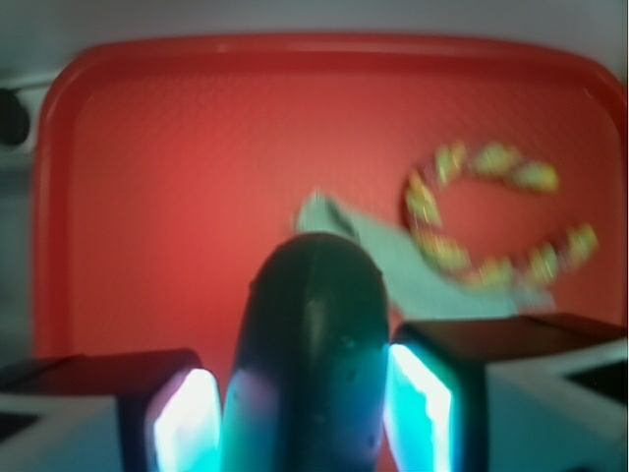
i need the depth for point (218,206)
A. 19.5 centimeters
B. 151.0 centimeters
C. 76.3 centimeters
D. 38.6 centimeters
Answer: A
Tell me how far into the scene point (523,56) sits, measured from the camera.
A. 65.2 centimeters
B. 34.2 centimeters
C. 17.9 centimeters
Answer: C
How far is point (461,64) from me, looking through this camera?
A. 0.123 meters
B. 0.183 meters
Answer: B
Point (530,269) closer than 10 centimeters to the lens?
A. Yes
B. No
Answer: B
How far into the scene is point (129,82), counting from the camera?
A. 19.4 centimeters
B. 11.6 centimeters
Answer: A
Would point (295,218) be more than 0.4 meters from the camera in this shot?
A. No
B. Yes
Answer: A
